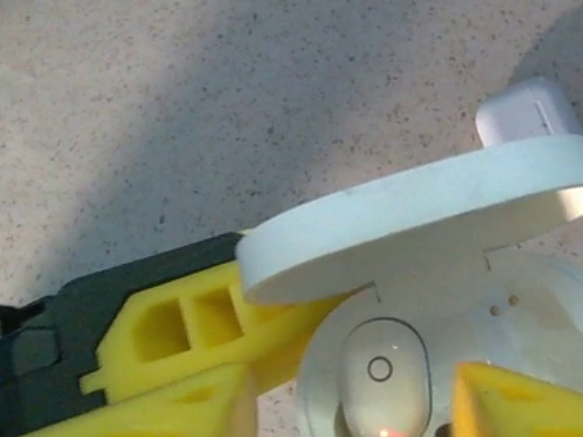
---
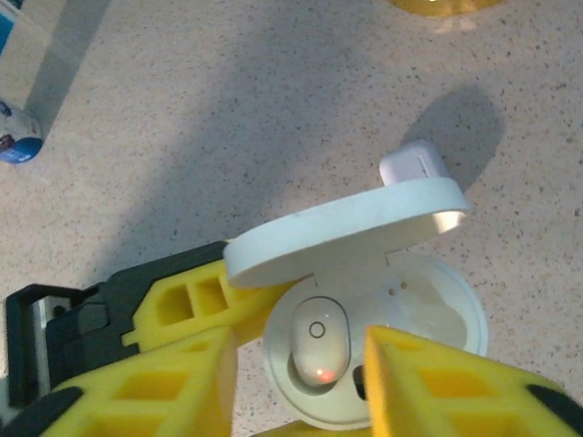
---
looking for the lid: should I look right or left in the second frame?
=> right
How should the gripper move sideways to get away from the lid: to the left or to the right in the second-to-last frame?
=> left
